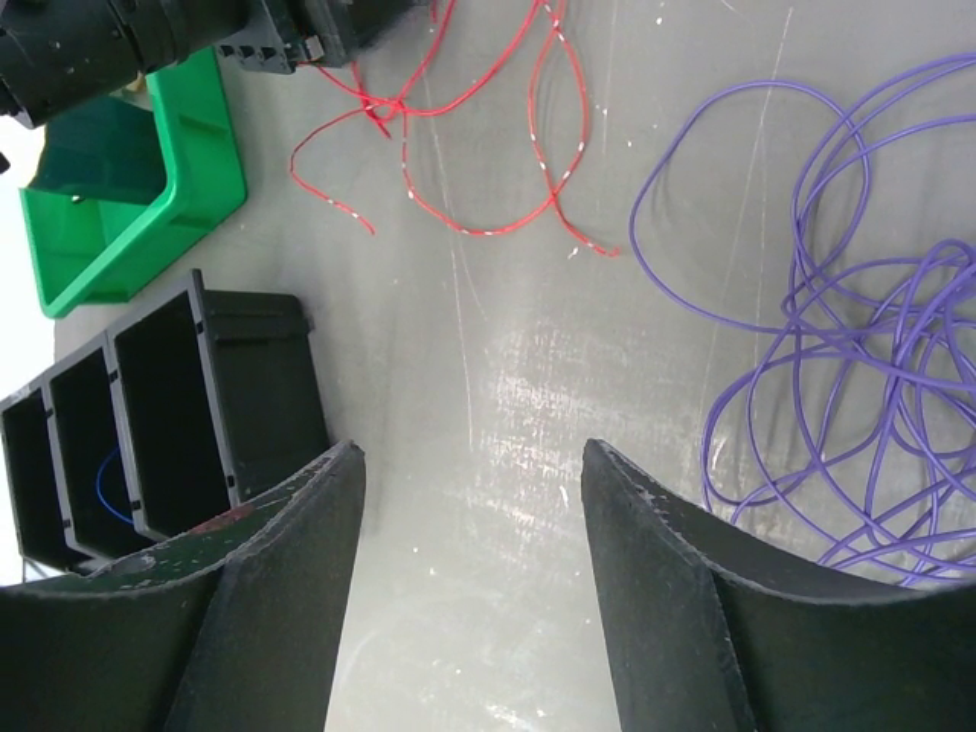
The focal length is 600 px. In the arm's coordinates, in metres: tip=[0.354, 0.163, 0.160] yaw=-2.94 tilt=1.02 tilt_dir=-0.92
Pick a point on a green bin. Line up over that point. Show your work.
Green bin: pixel (116, 244)
Going straight down, the gripper lands at: (664, 418)
Error right in the image: about -0.378 m
Error up in the image: about 0.112 m
Image right, in the arm's axes = (cos(yaw), sin(yaw)) = (cos(-2.94), sin(-2.94)) = (-0.980, -0.200)
Image up, in the arm's axes = (-sin(yaw), cos(yaw)) = (0.200, -0.980)
Move = error right * image right + error up * image up = -0.378 * (-0.980, -0.200) + 0.112 * (0.200, -0.980) = (0.393, -0.034) m
New position = tip + move = (0.354, 0.163) + (0.393, -0.034) = (0.747, 0.129) m
Length of the move = sqrt(0.393^2 + (-0.034)^2) = 0.394 m
Lined up before moving (within 0.02 m)? 0.394 >= 0.02, so no
